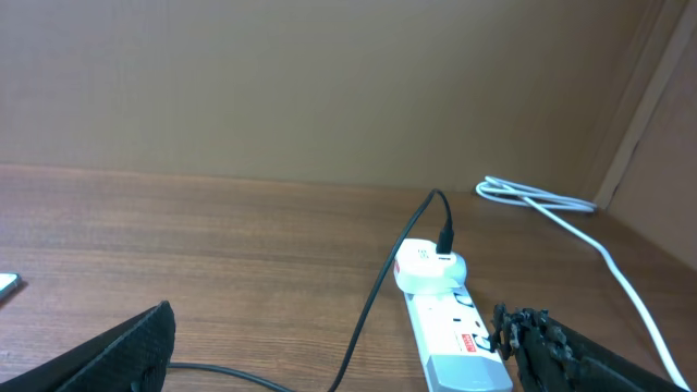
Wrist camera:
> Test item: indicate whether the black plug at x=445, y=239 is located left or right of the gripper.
right
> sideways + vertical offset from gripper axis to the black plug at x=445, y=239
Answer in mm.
100 to the right / 117 down
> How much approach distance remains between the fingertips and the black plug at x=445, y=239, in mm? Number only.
235
